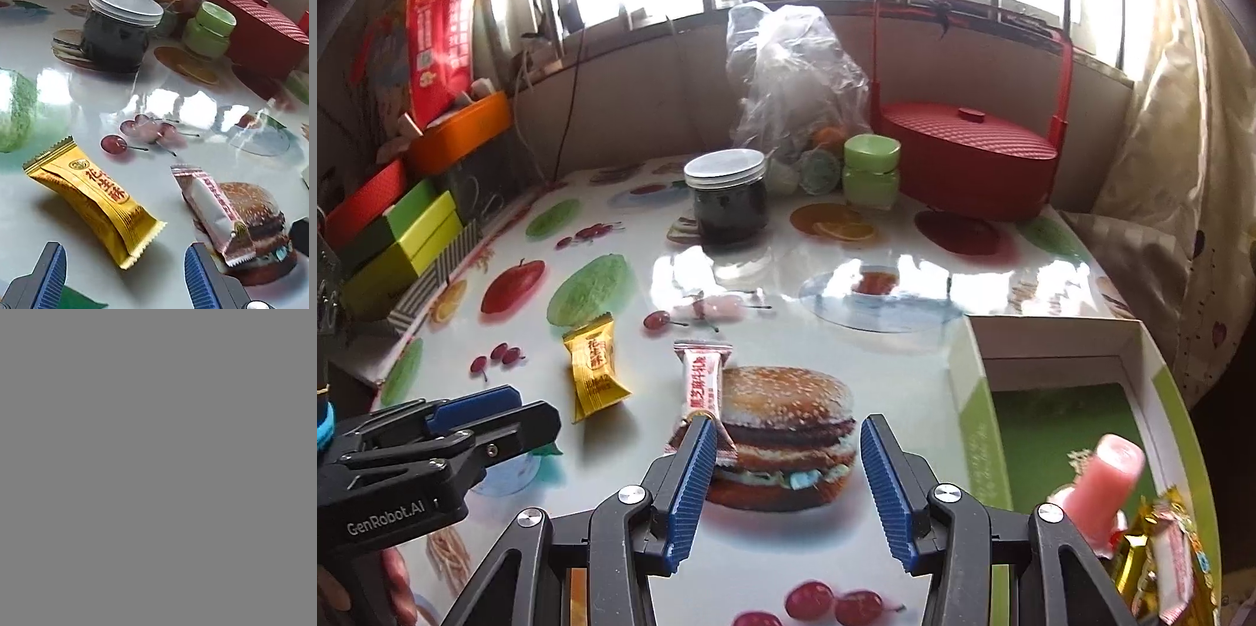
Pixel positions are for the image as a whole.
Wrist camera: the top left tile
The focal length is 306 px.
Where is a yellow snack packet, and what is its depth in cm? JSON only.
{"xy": [97, 198], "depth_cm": 15.6}
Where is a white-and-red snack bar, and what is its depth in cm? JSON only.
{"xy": [217, 213], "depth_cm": 18.0}
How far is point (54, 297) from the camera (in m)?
0.10
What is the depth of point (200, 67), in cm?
33.3
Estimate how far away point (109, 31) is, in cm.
25.5
